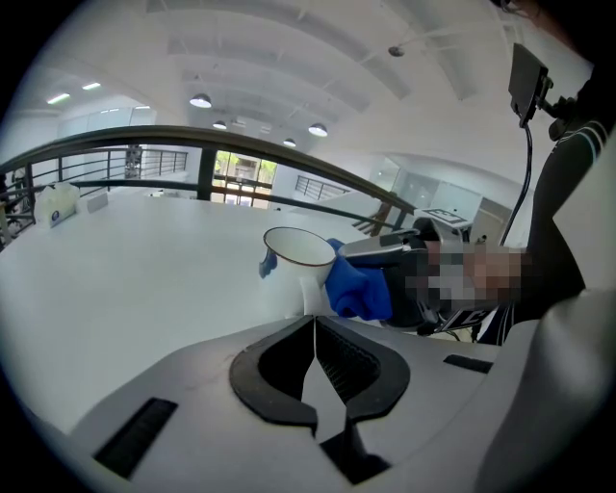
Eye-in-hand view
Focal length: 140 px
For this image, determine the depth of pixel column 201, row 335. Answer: 4.9 inches
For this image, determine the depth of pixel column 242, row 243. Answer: 12.1 inches
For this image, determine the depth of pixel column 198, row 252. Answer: 9.0 inches
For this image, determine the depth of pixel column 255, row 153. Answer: 20.8 inches
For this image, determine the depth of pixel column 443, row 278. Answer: 5.2 inches
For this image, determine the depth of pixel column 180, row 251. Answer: 8.3 inches
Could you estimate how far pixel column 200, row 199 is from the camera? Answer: 20.5 inches
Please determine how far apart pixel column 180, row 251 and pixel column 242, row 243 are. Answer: 5.0 inches
